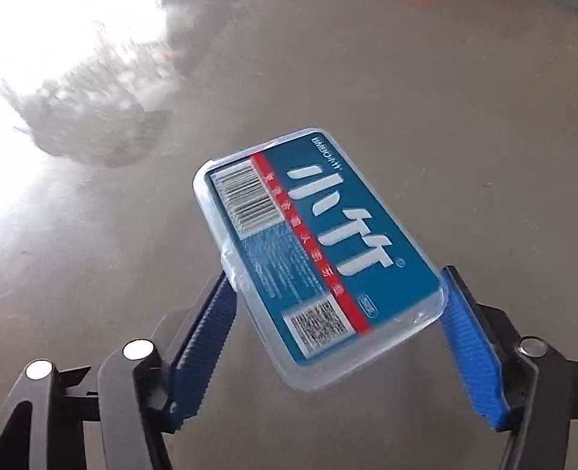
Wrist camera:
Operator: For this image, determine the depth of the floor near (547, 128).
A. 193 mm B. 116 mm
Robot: A. 193 mm
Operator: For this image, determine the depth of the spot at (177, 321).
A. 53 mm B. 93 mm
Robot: B. 93 mm
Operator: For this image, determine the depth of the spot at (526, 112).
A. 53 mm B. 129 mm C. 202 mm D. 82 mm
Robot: C. 202 mm
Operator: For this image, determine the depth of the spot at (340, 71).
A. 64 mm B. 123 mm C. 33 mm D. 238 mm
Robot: D. 238 mm
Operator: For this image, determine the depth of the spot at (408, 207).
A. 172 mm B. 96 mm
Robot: A. 172 mm
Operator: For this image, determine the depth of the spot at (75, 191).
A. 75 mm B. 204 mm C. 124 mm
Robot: B. 204 mm
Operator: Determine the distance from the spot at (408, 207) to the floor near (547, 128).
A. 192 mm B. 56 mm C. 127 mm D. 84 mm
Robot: C. 127 mm
